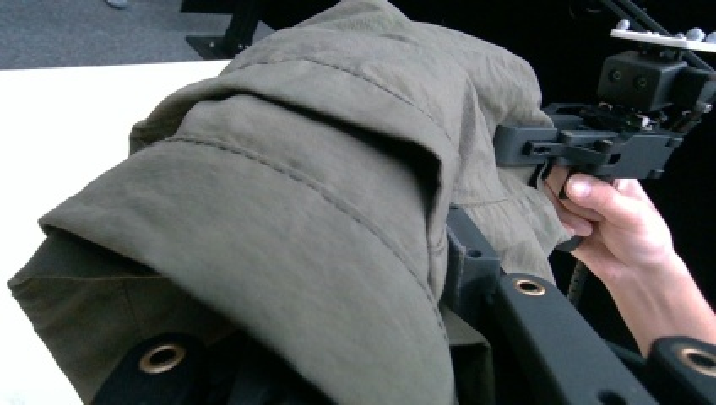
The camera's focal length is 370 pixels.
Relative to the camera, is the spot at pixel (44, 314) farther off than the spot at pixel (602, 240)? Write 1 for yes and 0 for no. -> 0
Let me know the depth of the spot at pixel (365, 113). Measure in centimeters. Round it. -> I'd say 8 cm.
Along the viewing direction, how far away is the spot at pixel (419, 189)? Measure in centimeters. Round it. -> About 8 cm.
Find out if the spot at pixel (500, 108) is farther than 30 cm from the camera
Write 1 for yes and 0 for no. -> 0
